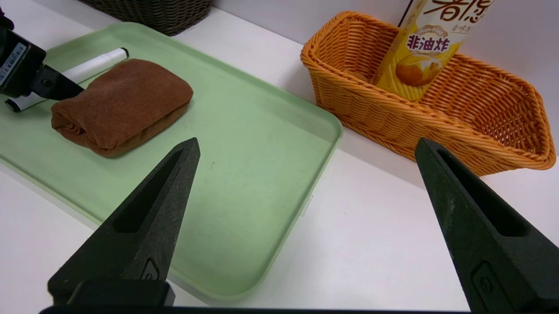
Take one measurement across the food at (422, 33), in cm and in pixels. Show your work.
Physical size ~ 6.7 cm
Edges: (404, 19), (451, 56)
Apparent size = sqrt((451 - 404)**2 + (56 - 19)**2) = 60 px
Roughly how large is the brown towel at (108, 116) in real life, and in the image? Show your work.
Physical size ~ 12.5 cm
Edges: (71, 140), (175, 75)
Apparent size = sqrt((175 - 71)**2 + (140 - 75)**2) = 123 px
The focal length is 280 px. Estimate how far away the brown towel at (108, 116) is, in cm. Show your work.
Depth = focal length * physical size / apparent size = 280 * 12.5 / 123 = 28.5 cm
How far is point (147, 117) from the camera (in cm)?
28.0
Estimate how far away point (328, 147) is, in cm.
35.5
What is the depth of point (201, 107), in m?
0.362
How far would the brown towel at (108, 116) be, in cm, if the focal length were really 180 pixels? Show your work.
Depth = focal length * physical size / apparent size = 180 * 12.5 / 123 = 18.3 cm
